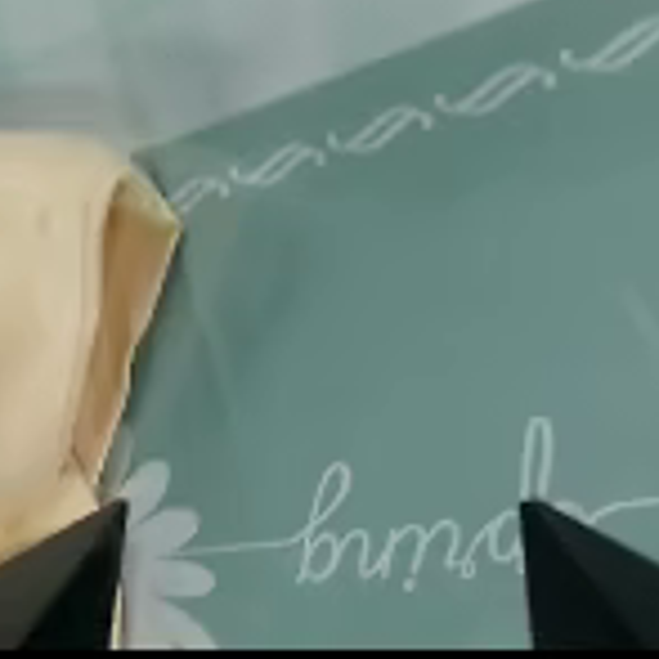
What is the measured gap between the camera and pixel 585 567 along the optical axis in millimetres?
163

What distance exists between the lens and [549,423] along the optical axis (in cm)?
28.6

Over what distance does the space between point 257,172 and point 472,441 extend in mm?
107

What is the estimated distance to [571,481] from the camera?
0.935 feet

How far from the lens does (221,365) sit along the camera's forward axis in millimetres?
340

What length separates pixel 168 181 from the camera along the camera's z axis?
0.34 m

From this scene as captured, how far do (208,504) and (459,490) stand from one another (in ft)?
0.31

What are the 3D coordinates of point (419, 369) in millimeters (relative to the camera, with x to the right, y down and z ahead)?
(27, 12, 305)

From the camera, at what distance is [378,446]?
31.5 cm

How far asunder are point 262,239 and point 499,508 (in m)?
0.11

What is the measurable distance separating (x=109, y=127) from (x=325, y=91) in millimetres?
84

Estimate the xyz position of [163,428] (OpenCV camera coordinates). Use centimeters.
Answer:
(-5.8, 3.4, 35.7)

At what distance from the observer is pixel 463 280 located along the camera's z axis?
11.59 inches

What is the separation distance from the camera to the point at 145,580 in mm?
370

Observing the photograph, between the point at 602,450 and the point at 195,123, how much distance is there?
0.16m

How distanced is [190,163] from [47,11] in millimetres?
79

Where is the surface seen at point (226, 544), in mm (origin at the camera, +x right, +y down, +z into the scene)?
(-35, 73, 349)

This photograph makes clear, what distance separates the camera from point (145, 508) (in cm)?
36.7
